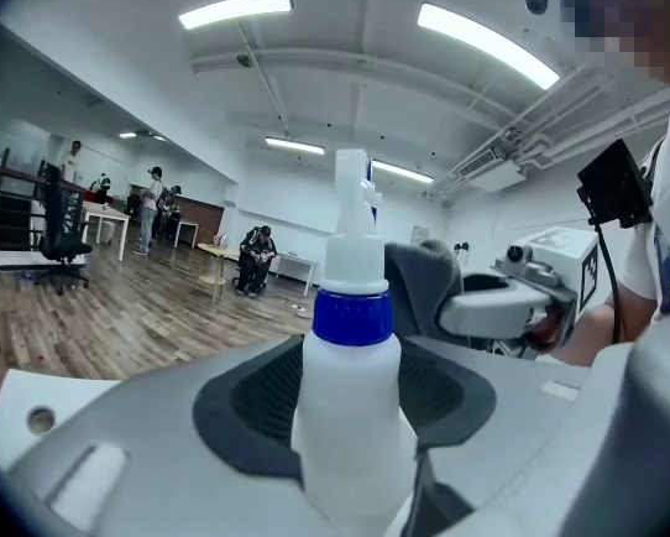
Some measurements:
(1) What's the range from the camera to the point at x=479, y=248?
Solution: 9.7 feet.
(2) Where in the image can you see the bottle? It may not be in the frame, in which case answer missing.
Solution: x=349, y=391
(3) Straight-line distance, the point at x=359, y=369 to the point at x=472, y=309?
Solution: 0.3 feet.
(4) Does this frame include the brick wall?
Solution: Nope.
